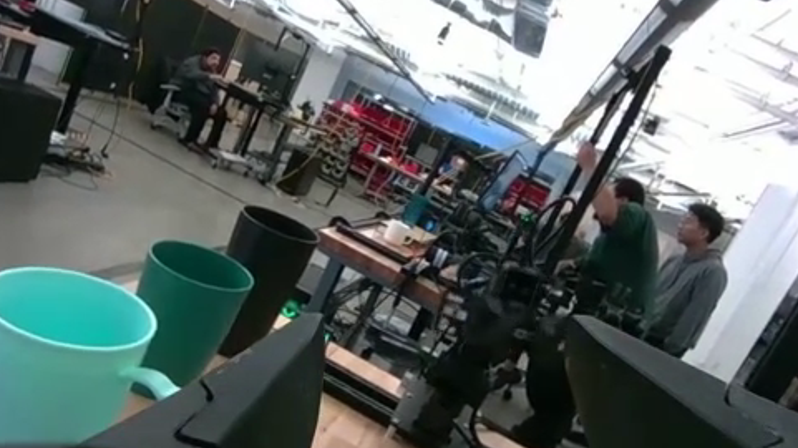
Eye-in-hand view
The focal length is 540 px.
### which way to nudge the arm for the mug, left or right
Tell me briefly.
From what I can see, left.

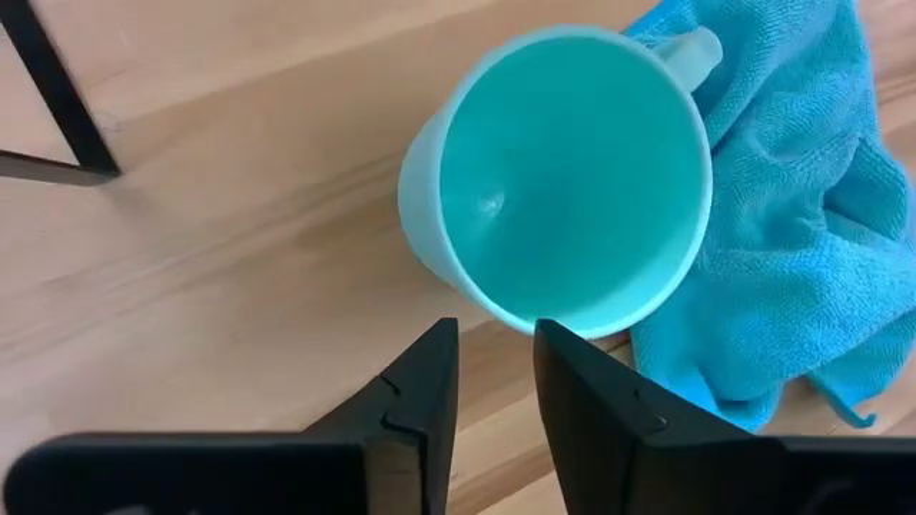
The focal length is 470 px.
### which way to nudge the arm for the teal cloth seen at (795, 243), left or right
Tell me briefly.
From what I can see, right.

